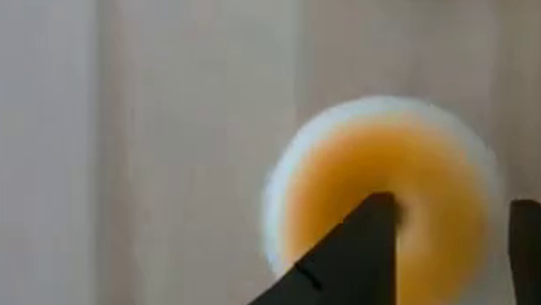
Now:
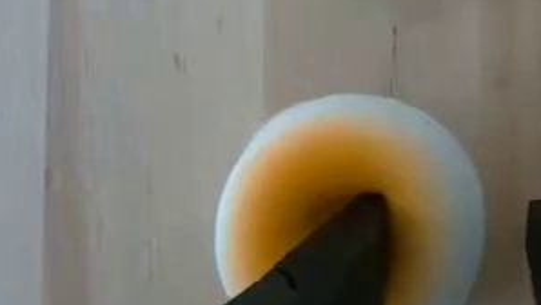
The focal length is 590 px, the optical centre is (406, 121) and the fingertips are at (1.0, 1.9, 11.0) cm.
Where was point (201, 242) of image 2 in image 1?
[247, 237]
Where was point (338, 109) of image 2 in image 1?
[373, 110]
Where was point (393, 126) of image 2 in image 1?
[423, 124]
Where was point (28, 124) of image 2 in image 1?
[75, 124]
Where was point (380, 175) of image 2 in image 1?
[414, 167]
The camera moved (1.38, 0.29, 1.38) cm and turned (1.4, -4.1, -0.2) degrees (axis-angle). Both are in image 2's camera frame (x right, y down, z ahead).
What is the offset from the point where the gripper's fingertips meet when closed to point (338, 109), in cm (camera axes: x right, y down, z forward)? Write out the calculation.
Same point in image 1: (373, 110)
Lens distortion: small
Corrected for the turn = (373, 110) rotated by (-1.4, 4.1, 0.2) degrees = (415, 124)
Shift in x = 415 − 338 = 77 px
Pixels from centre = 415 − 406 = 9 px
Depth = (focal length × move right − pixels from centre × move ahead) / shift = (590 × 1.38 − 9 × 1.38) / 77 = (814.2 − 12.42) / 77 = 801.78 / 77 = 10.4 cm
Right of the camera = (x − centre x) × depth / focal length = (338 − 406) × 10.4 / 590 = -1.2 cm
Down from the camera = (y − centre y) × depth / focal length = (109 − 121) × 10.4 / 590 = -0.2 cm
From the fingertips = (right, down, depth) − fingertips = (-1.2, -0.2, 10.4) − (1.0, 1.9, 11.0) = (-2.2, -2.1, -0.6) cm
If I closed now, would that point be between the fingertips? no
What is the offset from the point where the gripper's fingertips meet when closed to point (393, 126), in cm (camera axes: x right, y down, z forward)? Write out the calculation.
Same point in image 1: (423, 124)
Lens distortion: small
Corrected for the turn = (423, 124) rotated by (-1.4, 4.1, 0.2) degrees = (465, 139)
Shift in x = 465 − 393 = 72 px
Pixels from centre = 465 − 406 = 59 px
Depth = (focal length × move right − pixels from centre × move ahead) / shift = (590 × 1.38 − 59 × 1.38) / 72 = (814.2 − 81.42) / 72 = 732.78 / 72 = 10.2 cm
Right of the camera = (x − centre x) × depth / focal length = (393 − 406) × 10.2 / 590 = -0.2 cm
Down from the camera = (y − centre y) × depth / focal length = (126 − 121) × 10.2 / 590 = 0.1 cm
From the fingertips = (right, down, depth) − fingertips = (-0.2, 0.1, 10.2) − (1.0, 1.9, 11.0) = (-1.2, -1.8, -0.8) cm
If I closed now, would that point be between the fingertips? no
